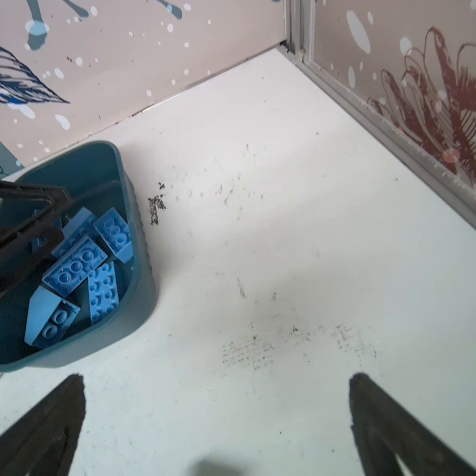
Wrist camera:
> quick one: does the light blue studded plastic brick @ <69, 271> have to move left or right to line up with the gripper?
Right.
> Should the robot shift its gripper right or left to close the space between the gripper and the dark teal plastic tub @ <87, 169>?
Left.
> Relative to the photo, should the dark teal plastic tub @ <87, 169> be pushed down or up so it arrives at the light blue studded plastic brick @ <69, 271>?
Down.
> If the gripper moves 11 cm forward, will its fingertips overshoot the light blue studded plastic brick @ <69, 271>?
No.
